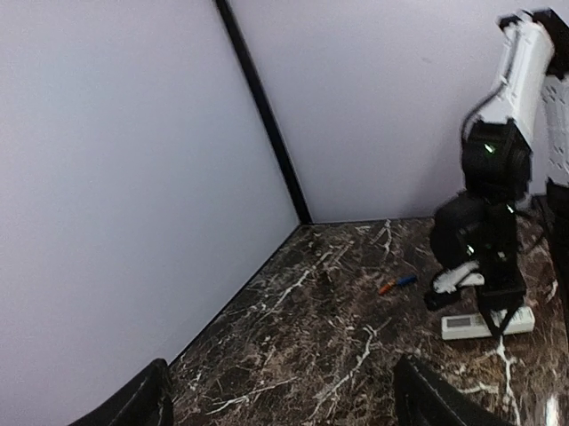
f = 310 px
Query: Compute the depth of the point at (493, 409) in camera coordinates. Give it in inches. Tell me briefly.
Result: The point at (493, 409) sits about 10.3 inches away.
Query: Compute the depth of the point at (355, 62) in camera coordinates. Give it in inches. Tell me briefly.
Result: The point at (355, 62) sits about 28.0 inches away.
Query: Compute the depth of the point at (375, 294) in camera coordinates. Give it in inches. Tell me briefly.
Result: The point at (375, 294) sits about 22.4 inches away.
